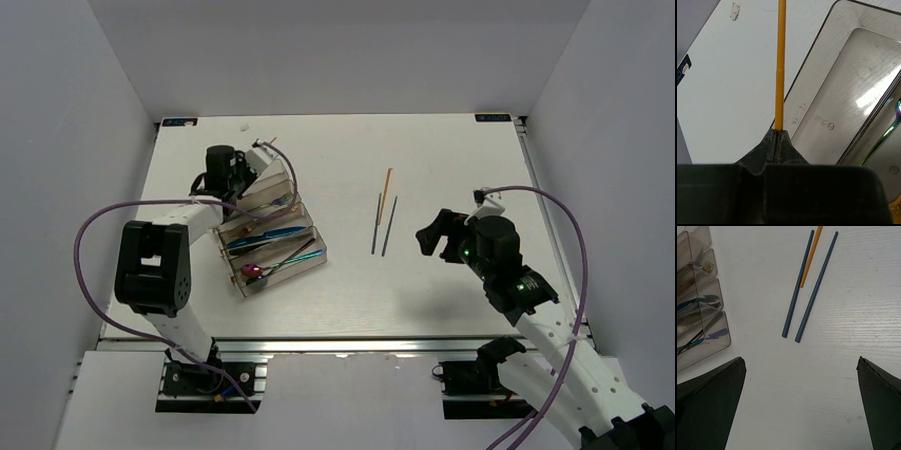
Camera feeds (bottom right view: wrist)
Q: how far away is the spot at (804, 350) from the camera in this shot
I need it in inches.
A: 12.9
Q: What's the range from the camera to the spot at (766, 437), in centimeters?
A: 33.7
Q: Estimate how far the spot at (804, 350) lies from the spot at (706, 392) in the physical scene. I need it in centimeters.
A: 23.8
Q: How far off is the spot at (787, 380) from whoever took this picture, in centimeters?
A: 33.4
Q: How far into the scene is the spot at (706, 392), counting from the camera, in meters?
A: 0.097
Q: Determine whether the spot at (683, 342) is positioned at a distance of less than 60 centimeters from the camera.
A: yes
